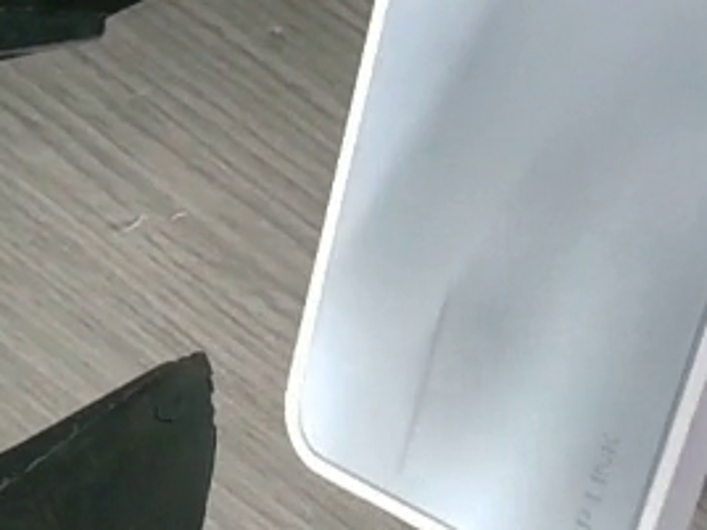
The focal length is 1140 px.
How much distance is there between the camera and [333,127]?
0.213m

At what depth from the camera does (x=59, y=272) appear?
9.54 inches

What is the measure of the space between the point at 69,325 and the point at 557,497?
116mm

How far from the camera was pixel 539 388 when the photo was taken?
0.173 metres

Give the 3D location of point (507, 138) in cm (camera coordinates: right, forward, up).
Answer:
(2.4, 17.1, 1.9)

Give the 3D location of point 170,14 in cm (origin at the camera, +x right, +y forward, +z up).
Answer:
(-3.3, 22.0, 4.7)

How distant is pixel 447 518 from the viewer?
183 mm

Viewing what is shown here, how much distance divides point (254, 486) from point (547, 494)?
0.079 m

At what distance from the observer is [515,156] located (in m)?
0.171

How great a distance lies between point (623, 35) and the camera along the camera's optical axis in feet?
0.526

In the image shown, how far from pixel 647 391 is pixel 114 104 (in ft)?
0.396

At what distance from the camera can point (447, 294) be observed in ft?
0.588

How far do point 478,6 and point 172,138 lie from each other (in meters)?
0.078

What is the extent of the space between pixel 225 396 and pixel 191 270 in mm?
26

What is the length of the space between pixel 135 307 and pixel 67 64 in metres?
0.049

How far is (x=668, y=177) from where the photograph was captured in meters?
0.159

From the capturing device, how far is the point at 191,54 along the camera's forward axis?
0.724ft

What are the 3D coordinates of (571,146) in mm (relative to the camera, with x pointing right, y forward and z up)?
(33, 166, 18)
